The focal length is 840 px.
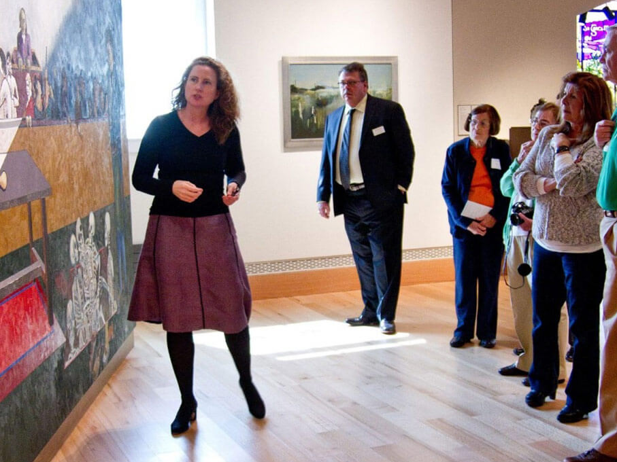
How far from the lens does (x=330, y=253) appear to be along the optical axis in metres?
7.56

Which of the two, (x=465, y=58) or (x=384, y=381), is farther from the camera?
(x=465, y=58)

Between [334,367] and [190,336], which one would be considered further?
[334,367]

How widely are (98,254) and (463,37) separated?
15.3ft

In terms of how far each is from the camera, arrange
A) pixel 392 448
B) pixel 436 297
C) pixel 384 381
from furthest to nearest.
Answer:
pixel 436 297 → pixel 384 381 → pixel 392 448

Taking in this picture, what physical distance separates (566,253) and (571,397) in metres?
0.69

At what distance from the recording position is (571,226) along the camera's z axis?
3650 mm

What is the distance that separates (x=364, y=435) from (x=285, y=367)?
4.29 feet

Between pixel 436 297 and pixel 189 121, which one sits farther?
pixel 436 297

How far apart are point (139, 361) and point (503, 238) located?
7.93 feet

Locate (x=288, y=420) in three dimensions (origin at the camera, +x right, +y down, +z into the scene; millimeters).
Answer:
(-94, 906, 3981)

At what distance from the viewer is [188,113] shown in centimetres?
379

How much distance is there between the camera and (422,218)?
25.7 ft

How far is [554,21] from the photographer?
8.17 m

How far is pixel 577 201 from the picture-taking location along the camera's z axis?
3686 mm

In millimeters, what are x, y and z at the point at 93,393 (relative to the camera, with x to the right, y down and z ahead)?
(-1122, 847, 4335)

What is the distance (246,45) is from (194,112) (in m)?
3.46

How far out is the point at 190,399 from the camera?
3.92 metres

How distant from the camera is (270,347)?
5498 millimetres

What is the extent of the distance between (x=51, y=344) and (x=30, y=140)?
882mm

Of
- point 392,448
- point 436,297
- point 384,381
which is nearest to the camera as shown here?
point 392,448

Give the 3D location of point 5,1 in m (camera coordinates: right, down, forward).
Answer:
(-1.10, -0.83, 3.01)

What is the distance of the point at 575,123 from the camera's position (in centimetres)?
368
